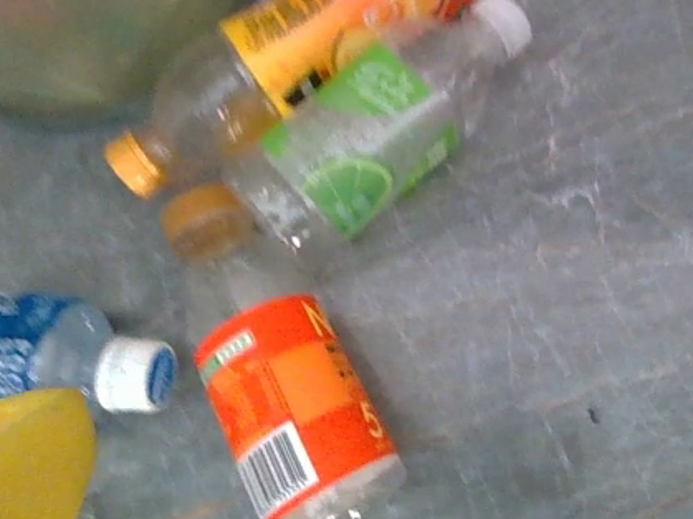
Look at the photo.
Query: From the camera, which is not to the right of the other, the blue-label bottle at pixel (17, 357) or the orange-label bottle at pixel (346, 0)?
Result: the blue-label bottle
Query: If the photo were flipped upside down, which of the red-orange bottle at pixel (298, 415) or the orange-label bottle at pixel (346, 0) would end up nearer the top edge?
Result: the red-orange bottle
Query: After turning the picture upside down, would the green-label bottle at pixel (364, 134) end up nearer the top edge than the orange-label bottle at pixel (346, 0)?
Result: yes
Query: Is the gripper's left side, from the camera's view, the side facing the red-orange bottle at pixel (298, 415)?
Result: yes
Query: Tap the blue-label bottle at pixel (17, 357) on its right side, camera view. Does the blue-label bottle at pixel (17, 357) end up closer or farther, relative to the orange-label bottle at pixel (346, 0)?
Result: farther
